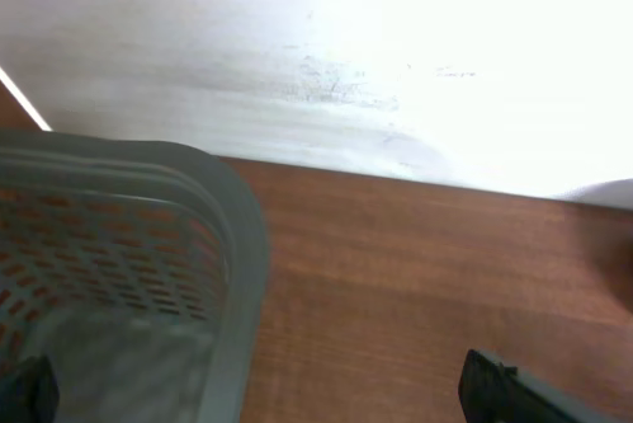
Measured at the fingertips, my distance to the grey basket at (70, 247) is 11.0 in.
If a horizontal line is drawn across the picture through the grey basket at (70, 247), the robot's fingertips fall below it.
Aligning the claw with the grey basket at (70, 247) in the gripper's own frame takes 6.0 in left and 3.3 in down.
